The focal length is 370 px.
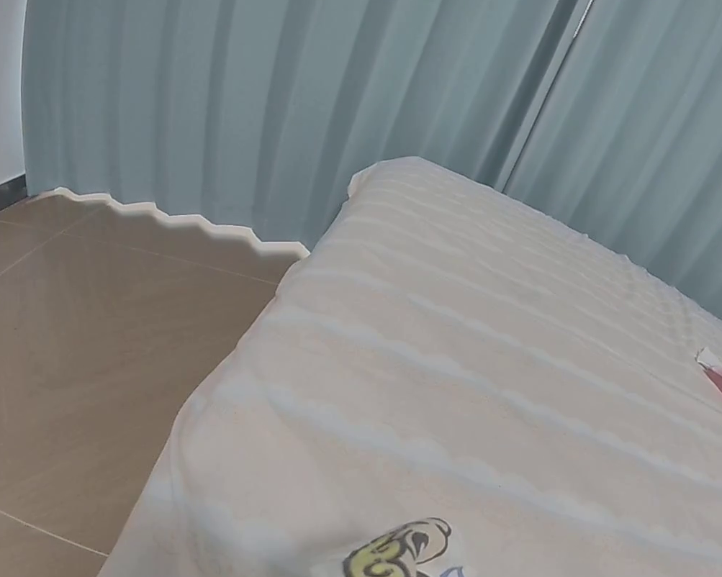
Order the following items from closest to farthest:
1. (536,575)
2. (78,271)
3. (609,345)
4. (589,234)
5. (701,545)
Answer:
(536,575) → (701,545) → (609,345) → (78,271) → (589,234)

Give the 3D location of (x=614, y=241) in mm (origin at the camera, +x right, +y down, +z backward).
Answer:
(835, -195, -1113)

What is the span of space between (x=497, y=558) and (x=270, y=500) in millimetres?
107

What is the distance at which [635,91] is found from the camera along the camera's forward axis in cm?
89.3

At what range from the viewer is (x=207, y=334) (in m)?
0.835

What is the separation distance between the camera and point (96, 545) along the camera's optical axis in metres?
0.388

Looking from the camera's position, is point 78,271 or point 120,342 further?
point 78,271

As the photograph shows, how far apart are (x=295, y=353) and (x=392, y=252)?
0.197 metres

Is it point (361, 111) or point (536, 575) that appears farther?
point (361, 111)

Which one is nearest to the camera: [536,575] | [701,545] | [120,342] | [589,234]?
[536,575]

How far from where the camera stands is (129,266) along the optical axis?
98.3 centimetres

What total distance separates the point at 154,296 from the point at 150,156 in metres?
0.573

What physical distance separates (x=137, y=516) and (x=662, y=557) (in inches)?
11.64

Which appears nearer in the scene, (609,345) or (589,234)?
(609,345)

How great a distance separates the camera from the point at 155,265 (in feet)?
3.354

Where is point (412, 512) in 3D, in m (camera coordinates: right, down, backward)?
(0.023, 0.101, -0.148)

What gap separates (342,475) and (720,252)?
1.627m

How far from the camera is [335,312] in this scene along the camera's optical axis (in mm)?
275

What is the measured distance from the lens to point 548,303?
0.411m

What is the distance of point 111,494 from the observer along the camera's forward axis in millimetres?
460

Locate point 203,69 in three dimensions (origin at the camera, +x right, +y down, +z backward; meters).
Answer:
(-0.465, -0.665, -1.040)

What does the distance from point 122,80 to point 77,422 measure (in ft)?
3.458

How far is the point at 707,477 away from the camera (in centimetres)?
22.2
